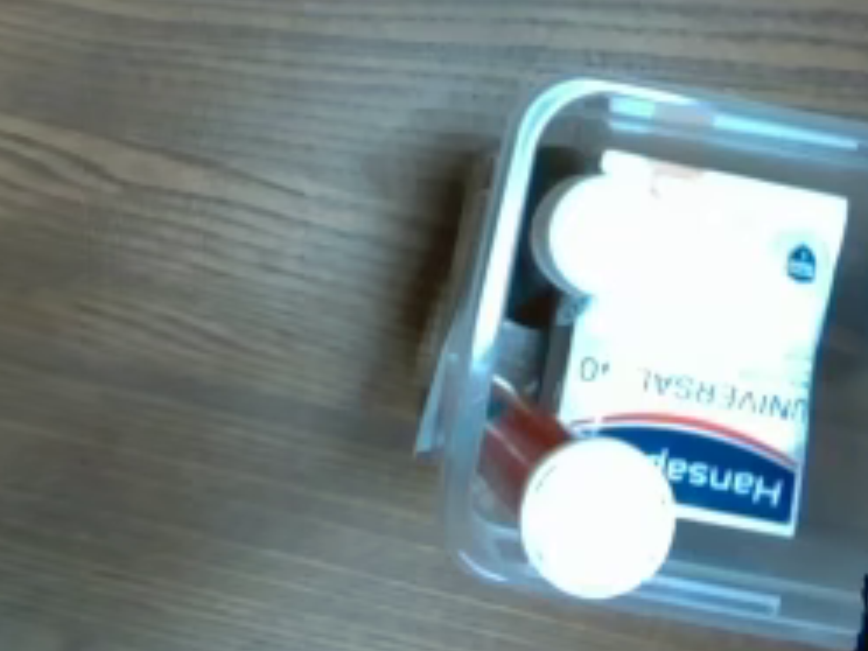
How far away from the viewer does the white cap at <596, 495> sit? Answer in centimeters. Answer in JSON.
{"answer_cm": 24.4}
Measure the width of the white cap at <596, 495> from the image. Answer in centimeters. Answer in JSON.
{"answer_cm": 3.3}
